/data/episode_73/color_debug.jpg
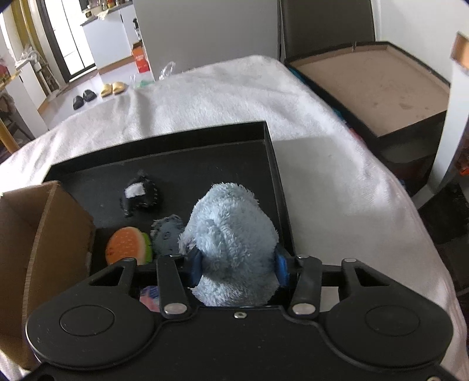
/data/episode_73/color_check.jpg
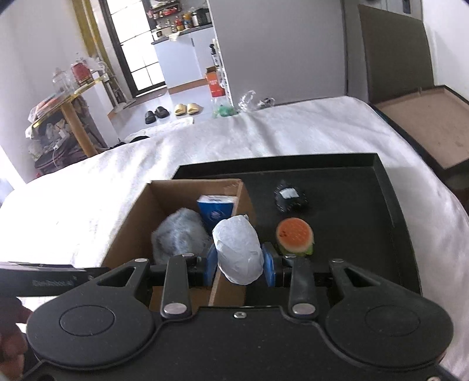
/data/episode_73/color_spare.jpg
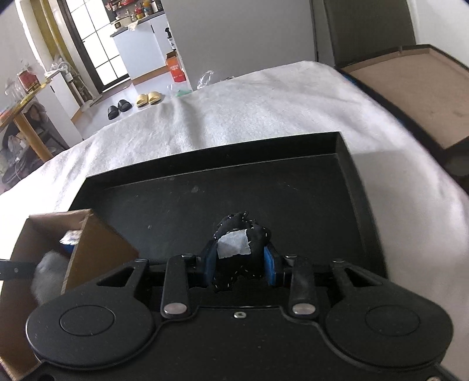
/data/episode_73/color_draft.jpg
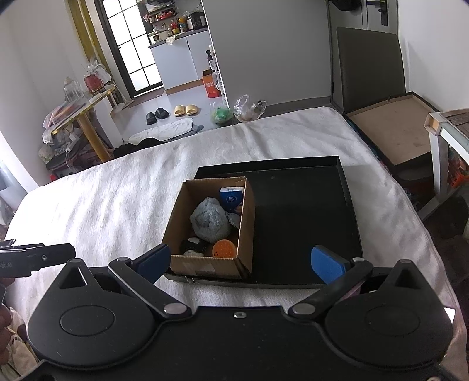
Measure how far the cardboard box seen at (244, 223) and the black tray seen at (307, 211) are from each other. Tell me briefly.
Straight line: 17.2 cm.
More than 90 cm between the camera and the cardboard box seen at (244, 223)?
Nope
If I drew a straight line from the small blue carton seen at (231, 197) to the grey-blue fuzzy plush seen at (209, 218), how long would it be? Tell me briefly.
About 7.1 cm, straight-line.
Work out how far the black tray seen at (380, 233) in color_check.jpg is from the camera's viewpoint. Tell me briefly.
Roughly 28.1 cm.
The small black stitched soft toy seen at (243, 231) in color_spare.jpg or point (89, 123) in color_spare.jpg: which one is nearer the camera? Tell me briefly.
That's the small black stitched soft toy seen at (243, 231) in color_spare.jpg.
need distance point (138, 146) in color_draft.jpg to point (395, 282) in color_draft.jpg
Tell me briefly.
The distance is about 155.4 cm.
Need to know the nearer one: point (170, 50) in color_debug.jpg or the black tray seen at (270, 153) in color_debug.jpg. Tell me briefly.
The closer one is the black tray seen at (270, 153) in color_debug.jpg.
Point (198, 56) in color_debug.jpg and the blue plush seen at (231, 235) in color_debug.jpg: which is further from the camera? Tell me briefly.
It's point (198, 56) in color_debug.jpg.
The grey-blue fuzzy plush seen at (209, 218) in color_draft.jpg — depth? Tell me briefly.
Approximately 44.4 cm.
